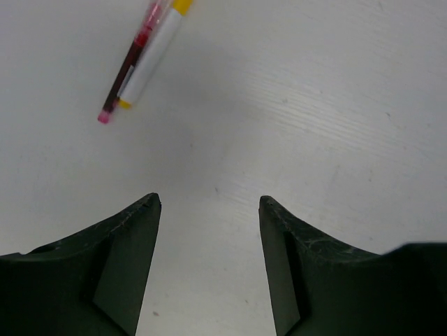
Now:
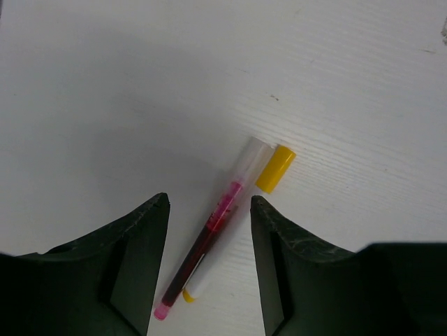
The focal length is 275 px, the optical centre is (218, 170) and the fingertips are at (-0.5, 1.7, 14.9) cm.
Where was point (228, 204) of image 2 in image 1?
[148, 20]
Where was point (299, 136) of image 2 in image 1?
out of view
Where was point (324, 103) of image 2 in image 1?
out of view
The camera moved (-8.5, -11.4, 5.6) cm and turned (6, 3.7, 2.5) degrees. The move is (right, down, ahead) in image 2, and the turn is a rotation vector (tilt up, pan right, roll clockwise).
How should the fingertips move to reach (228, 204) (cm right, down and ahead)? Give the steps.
In image 1: (148, 20)
Lens distortion: small
Corrected for the turn = (148, 20) rotated by (-6, -3.7, -2.5) degrees = (127, 56)
Disparity in y = 56 - 204 = -148 px
Pixels from centre = 56 - 170 = -114 px
Depth = (focal length * move down - pixels from centre * move ahead) / disparity = (275 * (-11.4) - (-114) * 5.6) / (-148) = (-3135 - (-638.4)) / (-148) = -2496.6 / (-148) = 16.9 cm
Right of the camera = (x - centre x) * depth / focal length = (228 - 218) * 16.9 / 275 = 0.6 cm
Down from the camera = (y - centre y) * depth / focal length = (204 - 170) * 16.9 / 275 = 2.1 cm
From the fingertips = (right, down, depth) - fingertips = (0.6, 2.1, 16.9) - (-0.5, 1.7, 14.9) = (1.1, 0.4, 2.0) cm
Between the fingers? maybe
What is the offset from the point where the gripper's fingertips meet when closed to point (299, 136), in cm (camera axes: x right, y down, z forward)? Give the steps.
In image 1: out of view, so can't triangulate
Depth: about 17.3 cm
Right of the camera = (x - centre x) * depth / focal length = (299 - 218) * 17.3 / 275 = 5.1 cm
Down from the camera = (y - centre y) * depth / focal length = (136 - 170) * 17.3 / 275 = -2.1 cm
From the fingertips = (right, down, depth) - fingertips = (5.1, -2.1, 17.3) - (-0.5, 1.7, 14.9) = (5.6, -3.8, 2.4) cm
Between the fingers? no
